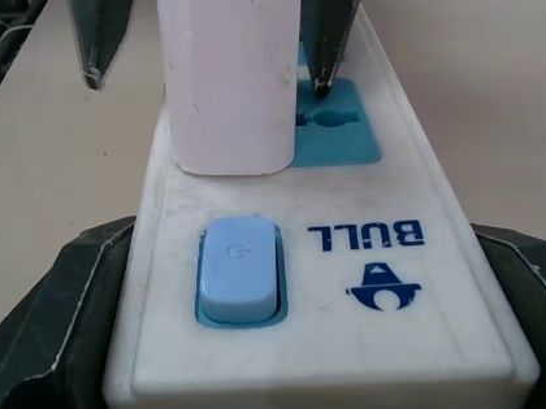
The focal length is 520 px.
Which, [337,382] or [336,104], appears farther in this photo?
[336,104]

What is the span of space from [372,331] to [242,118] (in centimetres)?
4.0

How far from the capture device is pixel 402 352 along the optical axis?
68mm

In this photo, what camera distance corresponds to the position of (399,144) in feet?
0.331

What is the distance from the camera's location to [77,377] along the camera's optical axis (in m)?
0.060

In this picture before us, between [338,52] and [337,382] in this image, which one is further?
[338,52]

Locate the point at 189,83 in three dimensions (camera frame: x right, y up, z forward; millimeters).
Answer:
(-14, 20, 82)

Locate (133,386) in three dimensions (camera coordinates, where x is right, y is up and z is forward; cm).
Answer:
(-1.7, -2.2, 6.3)

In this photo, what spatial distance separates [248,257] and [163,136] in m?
0.038

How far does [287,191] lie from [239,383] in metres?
0.037

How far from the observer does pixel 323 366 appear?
0.067 m

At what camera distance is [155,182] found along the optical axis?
93 millimetres

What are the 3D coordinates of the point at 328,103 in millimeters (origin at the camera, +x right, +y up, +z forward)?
(12, 22, 110)

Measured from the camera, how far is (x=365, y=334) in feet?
0.231

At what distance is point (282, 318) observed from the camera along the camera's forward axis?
0.237 ft

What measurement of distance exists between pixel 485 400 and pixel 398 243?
0.082 ft

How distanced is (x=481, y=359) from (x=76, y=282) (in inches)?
2.13

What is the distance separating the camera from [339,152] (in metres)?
0.099

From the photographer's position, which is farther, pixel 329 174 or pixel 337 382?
pixel 329 174

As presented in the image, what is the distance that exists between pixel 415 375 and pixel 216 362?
0.025 m

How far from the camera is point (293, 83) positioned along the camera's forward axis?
0.282ft
